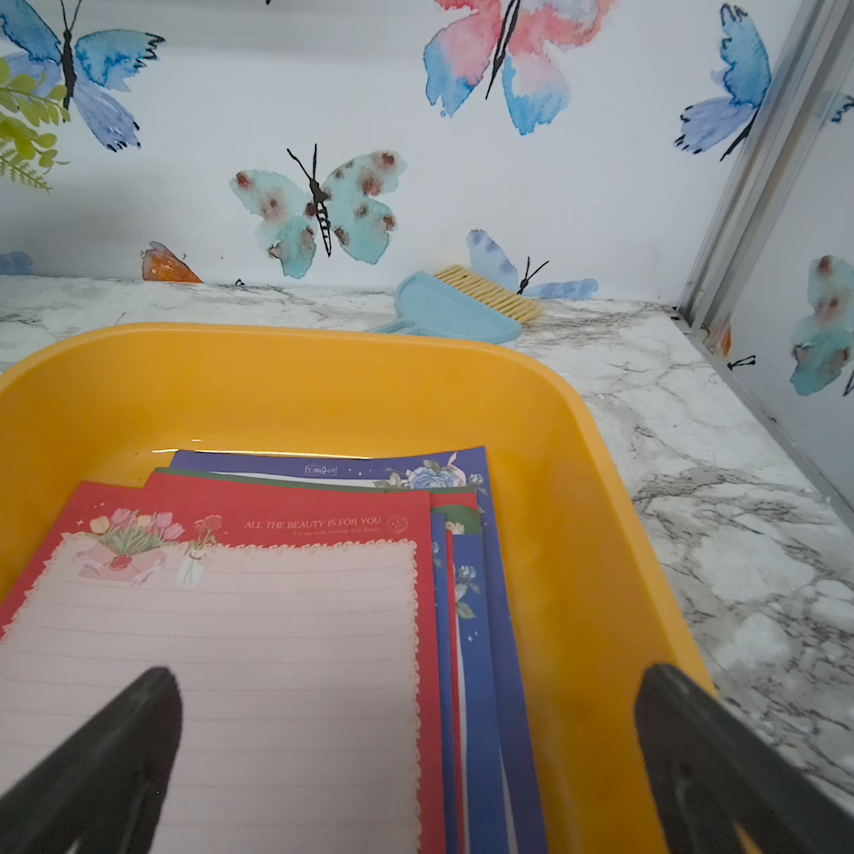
Operator: the shallow yellow-orange plastic storage box @ (265,385) or the red-and-blue-bordered stationery paper @ (228,650) closer to fingers
Robot: The red-and-blue-bordered stationery paper.
